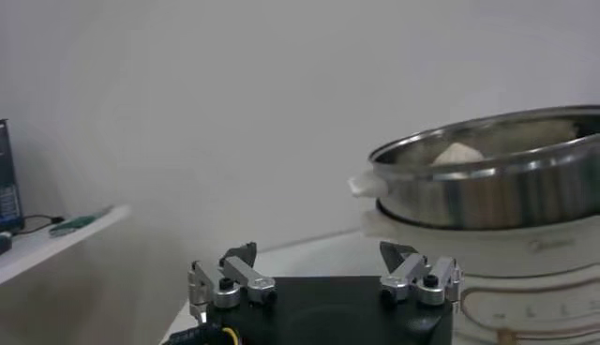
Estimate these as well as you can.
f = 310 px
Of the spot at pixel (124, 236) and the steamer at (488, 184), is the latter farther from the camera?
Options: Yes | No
No
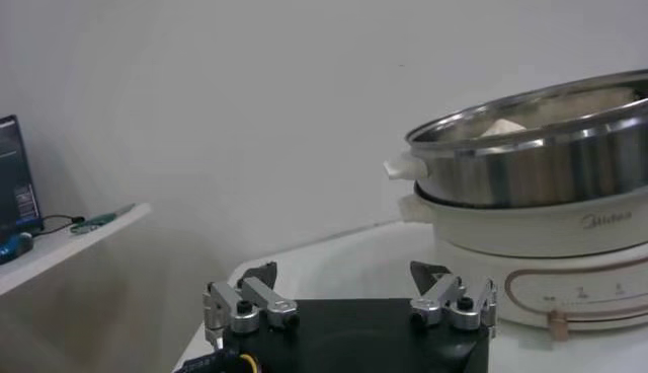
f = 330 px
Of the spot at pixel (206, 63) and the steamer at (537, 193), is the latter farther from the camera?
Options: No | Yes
No
